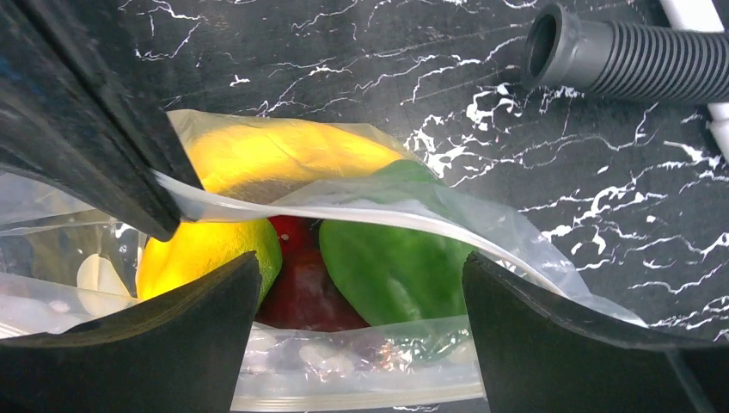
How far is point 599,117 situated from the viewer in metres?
0.309

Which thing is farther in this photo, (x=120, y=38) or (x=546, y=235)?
(x=546, y=235)

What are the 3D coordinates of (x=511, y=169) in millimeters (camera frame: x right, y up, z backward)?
(122, 34, -310)

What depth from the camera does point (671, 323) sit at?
0.318 meters

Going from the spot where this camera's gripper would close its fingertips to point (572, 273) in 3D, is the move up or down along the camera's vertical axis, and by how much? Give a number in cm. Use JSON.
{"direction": "down", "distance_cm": 3.4}

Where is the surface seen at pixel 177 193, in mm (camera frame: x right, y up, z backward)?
(-43, 4, -85)

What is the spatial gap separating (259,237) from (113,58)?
12.2 cm

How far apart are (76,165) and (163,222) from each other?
21 millimetres

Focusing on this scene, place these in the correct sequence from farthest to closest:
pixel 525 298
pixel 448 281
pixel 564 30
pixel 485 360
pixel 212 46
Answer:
1. pixel 212 46
2. pixel 564 30
3. pixel 448 281
4. pixel 485 360
5. pixel 525 298

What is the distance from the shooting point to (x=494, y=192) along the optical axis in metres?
0.311

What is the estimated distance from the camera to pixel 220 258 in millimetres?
169

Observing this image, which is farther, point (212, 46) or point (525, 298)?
point (212, 46)

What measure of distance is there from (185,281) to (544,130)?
0.944ft

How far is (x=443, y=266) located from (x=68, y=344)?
0.145m

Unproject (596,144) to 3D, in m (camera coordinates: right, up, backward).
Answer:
(0.193, 0.055, -0.310)

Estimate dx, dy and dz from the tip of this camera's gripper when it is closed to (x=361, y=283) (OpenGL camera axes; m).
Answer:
(0.000, -0.016, -0.031)

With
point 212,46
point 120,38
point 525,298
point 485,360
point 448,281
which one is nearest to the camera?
point 120,38

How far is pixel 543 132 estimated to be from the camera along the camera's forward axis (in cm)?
30.8

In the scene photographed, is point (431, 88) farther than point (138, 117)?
Yes

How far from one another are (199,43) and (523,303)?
1.035 ft

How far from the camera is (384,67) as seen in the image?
0.998 ft

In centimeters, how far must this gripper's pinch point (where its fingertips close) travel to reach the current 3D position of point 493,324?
5.7

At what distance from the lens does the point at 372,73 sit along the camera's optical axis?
0.999 ft

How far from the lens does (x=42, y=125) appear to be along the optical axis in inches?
2.47

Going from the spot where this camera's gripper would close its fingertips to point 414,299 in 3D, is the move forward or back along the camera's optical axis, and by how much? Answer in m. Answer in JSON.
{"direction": "forward", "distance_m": 0.022}

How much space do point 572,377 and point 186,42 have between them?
340mm

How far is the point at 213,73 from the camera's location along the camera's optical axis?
30.3 cm
